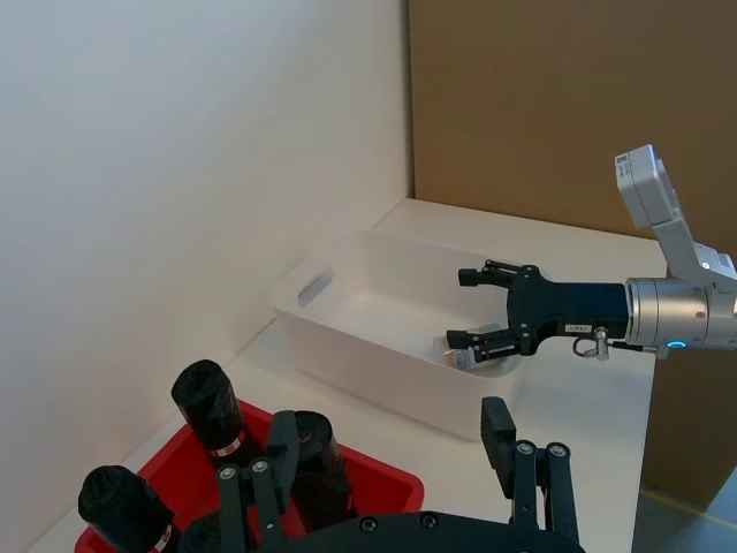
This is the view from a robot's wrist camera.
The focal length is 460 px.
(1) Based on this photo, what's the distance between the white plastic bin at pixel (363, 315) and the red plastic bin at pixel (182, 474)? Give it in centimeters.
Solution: 31.5 centimetres
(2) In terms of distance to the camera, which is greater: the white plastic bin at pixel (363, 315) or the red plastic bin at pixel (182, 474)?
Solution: the white plastic bin
